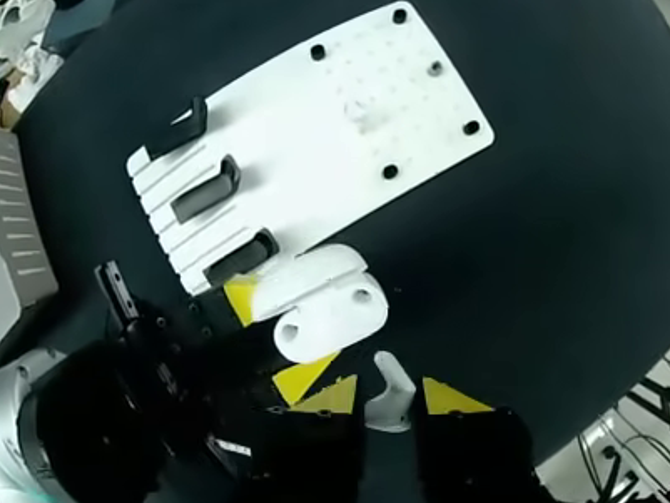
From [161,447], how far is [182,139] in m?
0.224

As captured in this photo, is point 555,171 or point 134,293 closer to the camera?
point 555,171

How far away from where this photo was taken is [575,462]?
3.684 feet

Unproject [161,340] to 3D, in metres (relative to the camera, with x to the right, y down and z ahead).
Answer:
(-0.086, 0.042, 0.154)

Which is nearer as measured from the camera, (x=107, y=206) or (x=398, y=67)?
(x=398, y=67)

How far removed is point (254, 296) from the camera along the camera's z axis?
13.5 centimetres

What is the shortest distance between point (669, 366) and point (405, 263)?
1818mm

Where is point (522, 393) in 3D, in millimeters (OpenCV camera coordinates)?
(186, 149, 303)

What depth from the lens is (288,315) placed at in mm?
143

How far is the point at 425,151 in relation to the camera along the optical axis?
0.274 m

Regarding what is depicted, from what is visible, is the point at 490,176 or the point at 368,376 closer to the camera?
the point at 490,176

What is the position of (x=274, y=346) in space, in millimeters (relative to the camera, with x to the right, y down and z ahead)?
(-28, 42, 152)

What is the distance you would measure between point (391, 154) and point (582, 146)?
19.7 cm

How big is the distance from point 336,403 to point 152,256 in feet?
0.891

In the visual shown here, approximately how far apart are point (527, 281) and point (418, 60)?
8.81 inches

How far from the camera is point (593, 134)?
0.272 metres

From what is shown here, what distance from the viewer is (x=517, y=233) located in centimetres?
28.5

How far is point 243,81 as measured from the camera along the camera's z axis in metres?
0.272

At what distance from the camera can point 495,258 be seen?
28.8 cm

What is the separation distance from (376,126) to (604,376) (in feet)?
1.217

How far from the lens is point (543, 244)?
286mm
